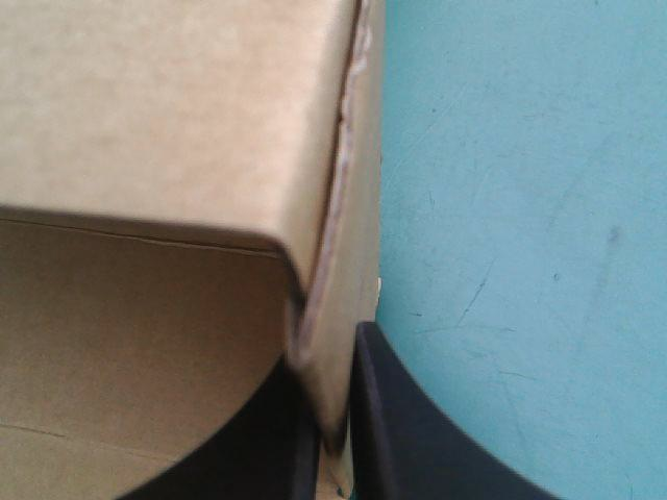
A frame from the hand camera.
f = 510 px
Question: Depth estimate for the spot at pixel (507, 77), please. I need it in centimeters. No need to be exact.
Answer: 30 centimeters

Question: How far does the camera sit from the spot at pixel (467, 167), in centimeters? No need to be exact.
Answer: 29 centimeters

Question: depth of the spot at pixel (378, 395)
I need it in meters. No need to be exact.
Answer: 0.09 meters

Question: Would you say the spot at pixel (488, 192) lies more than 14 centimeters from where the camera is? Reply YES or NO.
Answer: YES

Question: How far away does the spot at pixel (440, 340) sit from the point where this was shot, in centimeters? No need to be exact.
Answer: 27 centimeters

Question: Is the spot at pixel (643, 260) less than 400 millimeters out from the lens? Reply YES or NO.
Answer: YES

